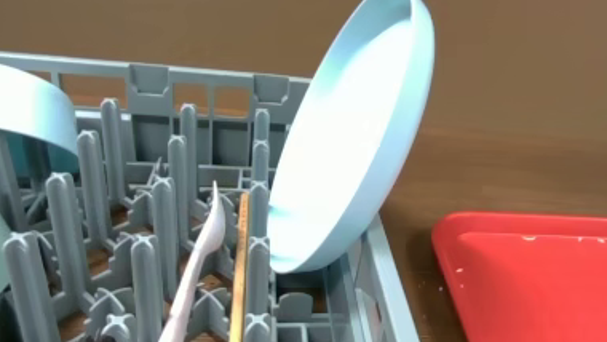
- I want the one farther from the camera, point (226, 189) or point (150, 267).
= point (226, 189)
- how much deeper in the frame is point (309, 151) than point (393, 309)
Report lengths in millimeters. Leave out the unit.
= 173
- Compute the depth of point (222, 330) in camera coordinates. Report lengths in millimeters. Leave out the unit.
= 301
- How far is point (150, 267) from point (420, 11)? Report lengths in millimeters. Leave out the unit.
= 174
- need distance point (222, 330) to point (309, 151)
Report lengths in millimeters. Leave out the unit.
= 140
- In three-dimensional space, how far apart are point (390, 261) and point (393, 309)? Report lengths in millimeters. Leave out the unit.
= 30
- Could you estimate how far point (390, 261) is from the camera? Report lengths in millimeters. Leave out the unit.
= 233
